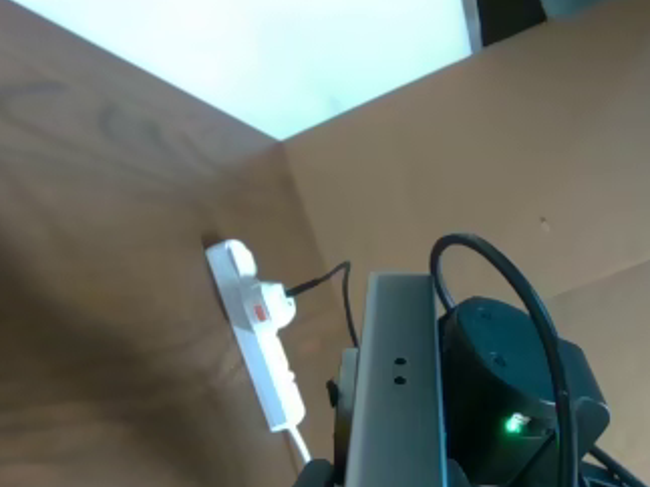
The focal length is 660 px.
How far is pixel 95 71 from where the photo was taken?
0.643m

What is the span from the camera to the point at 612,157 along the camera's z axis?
0.963m

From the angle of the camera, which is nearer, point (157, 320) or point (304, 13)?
point (157, 320)

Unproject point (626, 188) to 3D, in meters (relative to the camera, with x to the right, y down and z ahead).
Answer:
(0.458, -0.084, 0.955)

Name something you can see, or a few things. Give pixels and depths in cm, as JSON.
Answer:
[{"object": "socket", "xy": [262, 337], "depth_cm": 70.6}]

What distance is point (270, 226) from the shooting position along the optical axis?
3.121 ft

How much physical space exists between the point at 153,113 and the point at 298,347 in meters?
0.344

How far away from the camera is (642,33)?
0.952 meters

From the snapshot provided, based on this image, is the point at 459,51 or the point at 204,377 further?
the point at 459,51

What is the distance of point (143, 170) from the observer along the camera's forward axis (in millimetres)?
661

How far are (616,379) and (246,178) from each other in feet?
2.057

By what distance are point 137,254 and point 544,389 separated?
0.437 m

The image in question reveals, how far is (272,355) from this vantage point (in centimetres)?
71.2

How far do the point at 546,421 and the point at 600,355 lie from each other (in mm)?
828

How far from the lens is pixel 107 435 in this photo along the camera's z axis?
456 millimetres

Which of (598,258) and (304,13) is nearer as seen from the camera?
(304,13)

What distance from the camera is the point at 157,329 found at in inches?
22.45

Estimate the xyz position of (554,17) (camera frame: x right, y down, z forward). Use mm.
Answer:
(361, -355, 1005)
